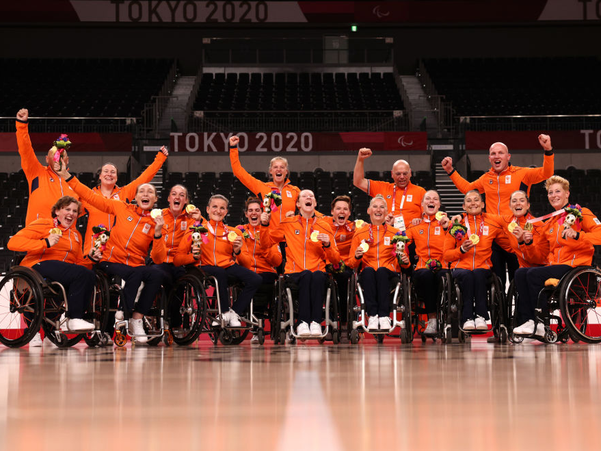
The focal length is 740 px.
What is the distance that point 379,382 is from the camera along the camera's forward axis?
2.82 meters

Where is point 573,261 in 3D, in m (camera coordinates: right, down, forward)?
(2.20, 0.29, 5.92)

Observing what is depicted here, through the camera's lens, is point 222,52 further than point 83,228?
Yes

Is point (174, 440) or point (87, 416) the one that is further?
point (87, 416)

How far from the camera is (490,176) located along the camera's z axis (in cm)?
698

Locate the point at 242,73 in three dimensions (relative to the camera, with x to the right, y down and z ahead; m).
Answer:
(-1.70, -4.44, 21.73)

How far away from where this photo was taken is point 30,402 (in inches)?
91.2

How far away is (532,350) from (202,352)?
2.21 metres

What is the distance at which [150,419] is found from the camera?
1.93m

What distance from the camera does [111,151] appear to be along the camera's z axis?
16246 millimetres

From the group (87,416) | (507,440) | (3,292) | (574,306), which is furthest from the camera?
(3,292)

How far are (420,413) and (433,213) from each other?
480cm

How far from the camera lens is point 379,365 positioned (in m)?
3.66

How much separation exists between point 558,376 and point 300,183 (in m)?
11.9

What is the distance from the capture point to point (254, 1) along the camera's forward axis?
20.6 metres

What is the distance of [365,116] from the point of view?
56.3 feet

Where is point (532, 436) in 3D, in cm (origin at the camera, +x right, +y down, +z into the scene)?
(51, 46, 160)

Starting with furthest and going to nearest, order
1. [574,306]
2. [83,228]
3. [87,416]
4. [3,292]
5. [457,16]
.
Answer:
1. [457,16]
2. [83,228]
3. [3,292]
4. [574,306]
5. [87,416]

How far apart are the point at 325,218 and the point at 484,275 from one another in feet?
4.87

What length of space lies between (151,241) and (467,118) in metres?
11.4

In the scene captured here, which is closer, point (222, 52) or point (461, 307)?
point (461, 307)

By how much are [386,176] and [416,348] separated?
10.7 m

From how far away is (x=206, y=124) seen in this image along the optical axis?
16.8 meters
